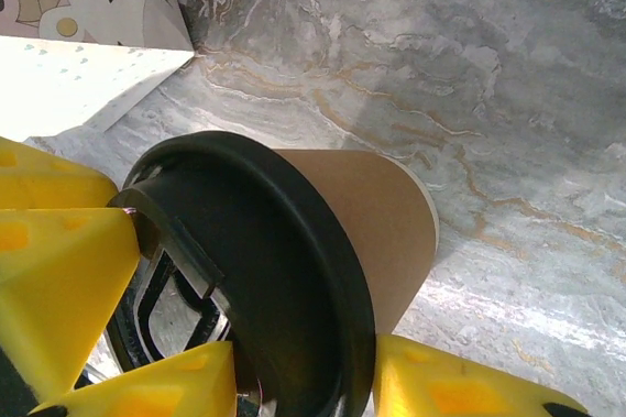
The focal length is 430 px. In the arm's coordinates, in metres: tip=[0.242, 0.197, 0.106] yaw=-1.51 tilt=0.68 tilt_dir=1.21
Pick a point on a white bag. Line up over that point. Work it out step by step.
White bag: pixel (57, 54)
Spot straight below the gripper: (305, 359)
Gap right in the picture ≈ -0.136 m
Gap up in the picture ≈ 0.080 m
Picture right, in the arm's axes = (cos(yaw), sin(yaw)) = (cos(-1.51), sin(-1.51)) = (0.061, -0.998)
Picture up, in the arm's axes = (-sin(yaw), cos(yaw)) = (0.998, 0.061)
Move = gap right · picture right + gap up · picture up = -0.136 · (0.061, -0.998) + 0.080 · (0.998, 0.061) = (0.072, 0.141) m
New position = tip + move = (0.242, 0.197) + (0.072, 0.141) = (0.314, 0.338) m
Length of the move = √(0.072² + 0.141²) = 0.158 m
Lined up to begin with (within 0.02 m)? 0.158 ≥ 0.02, so no
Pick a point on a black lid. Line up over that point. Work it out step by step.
Black lid: pixel (277, 250)
Spot straight below the gripper: (305, 359)
Gap right in the picture ≈ -0.003 m
Gap up in the picture ≈ 0.025 m
Picture right, in the arm's axes = (cos(yaw), sin(yaw)) = (cos(-1.51), sin(-1.51)) = (0.061, -0.998)
Picture up, in the arm's axes = (-sin(yaw), cos(yaw)) = (0.998, 0.061)
Move = gap right · picture right + gap up · picture up = -0.003 · (0.061, -0.998) + 0.025 · (0.998, 0.061) = (0.025, 0.005) m
New position = tip + move = (0.242, 0.197) + (0.025, 0.005) = (0.267, 0.202) m
Length of the move = √(0.025² + 0.005²) = 0.025 m
Lined up to begin with (within 0.02 m)? 0.025 ≥ 0.02, so no
